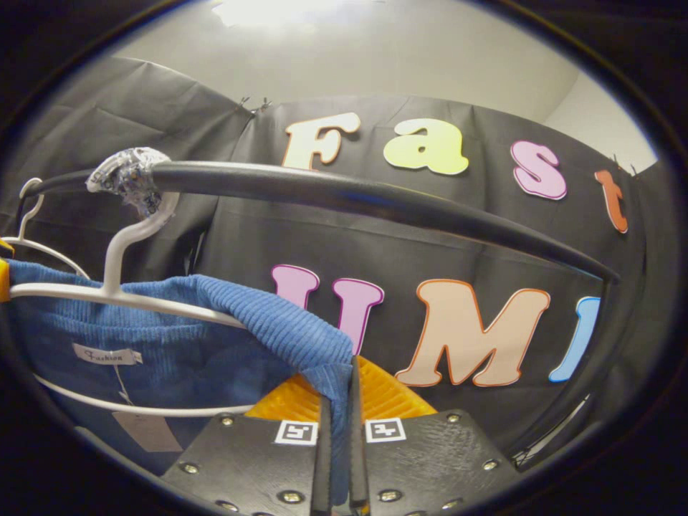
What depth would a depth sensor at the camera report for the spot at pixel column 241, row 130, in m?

0.750 m.

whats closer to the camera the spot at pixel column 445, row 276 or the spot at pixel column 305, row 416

The spot at pixel column 305, row 416.

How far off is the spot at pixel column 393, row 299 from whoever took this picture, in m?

0.475 m.

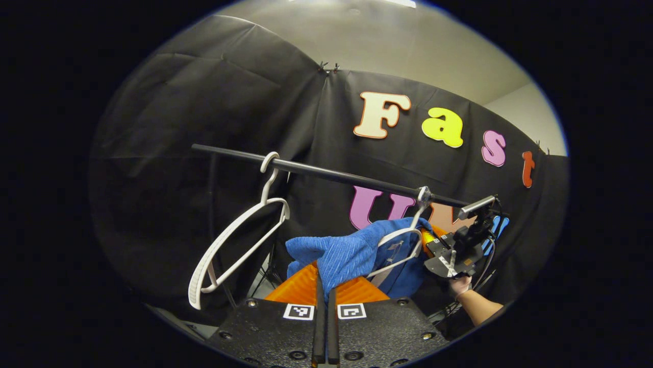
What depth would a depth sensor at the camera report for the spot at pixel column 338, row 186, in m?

0.780 m.

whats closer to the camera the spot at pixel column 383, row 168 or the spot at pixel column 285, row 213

The spot at pixel column 285, row 213.

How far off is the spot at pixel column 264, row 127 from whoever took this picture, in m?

0.593 m.

